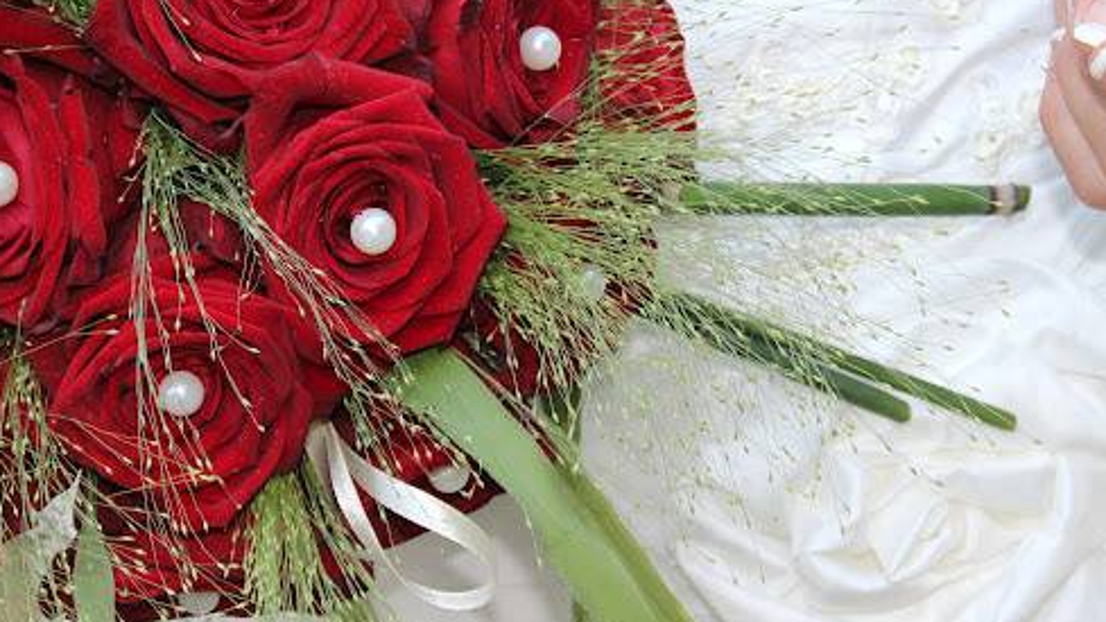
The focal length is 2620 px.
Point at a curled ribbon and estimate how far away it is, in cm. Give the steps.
Pixel: (408, 510)
Edge pixels: (308, 437), (491, 595)
Size in pixels = √((491 - 308)² + (595 - 437)²) = 242 px
Actual size ≈ 5.1 cm
Depth = focal length · actual size / size in pixels = 2620 · 5.1 / 242 = 55.2 cm
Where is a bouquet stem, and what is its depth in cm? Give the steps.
Pixel: (851, 200)
Edge pixels: (675, 200), (1027, 200)
Size in pixels = 1027 - 675 = 352 px
Actual size ≈ 8.2 cm
Depth = focal length · actual size / size in pixels = 2620 · 8.2 / 352 = 61.0 cm
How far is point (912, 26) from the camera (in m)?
0.71
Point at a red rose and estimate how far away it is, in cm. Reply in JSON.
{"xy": [19, 157], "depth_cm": 51.3}
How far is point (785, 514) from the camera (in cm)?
65.6
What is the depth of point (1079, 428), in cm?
67.3
